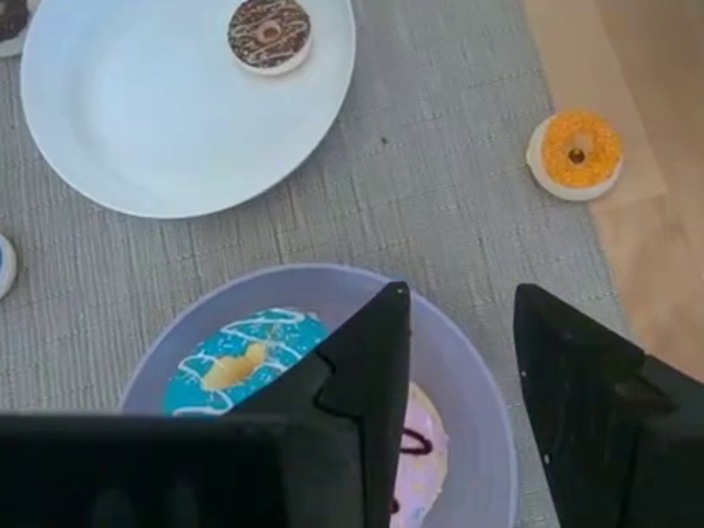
| the orange mini donut seen at (575, 144) width, estimated (m) | 0.051 |
| the white plate seen at (171, 133) camera depth (m) | 0.324 |
